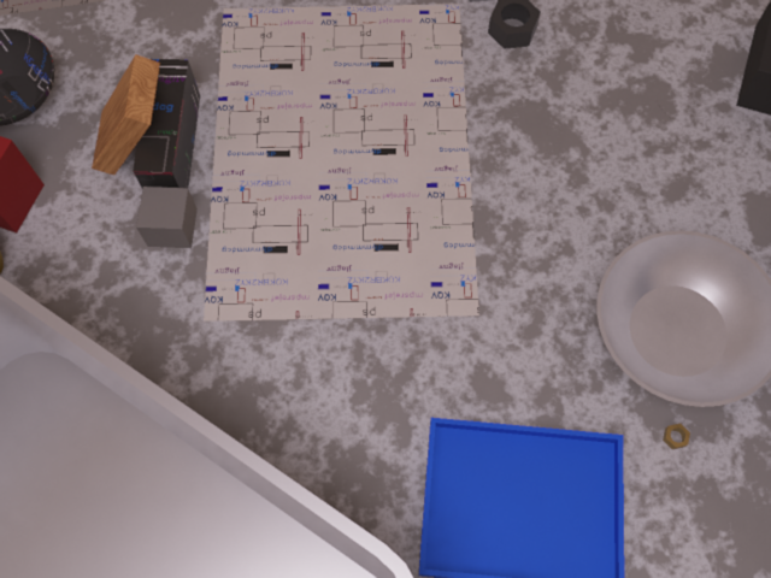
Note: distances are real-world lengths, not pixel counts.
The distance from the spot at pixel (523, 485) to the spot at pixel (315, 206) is 0.27 m.
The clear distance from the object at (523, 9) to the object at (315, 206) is 0.02 m.
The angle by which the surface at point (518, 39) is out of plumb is 1 deg.
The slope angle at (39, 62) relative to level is 48 deg.
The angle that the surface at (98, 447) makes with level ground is 0 deg.
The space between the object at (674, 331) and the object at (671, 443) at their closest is 0.02 m.
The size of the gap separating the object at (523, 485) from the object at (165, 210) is 0.23 m.
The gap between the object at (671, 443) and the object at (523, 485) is 0.03 m.
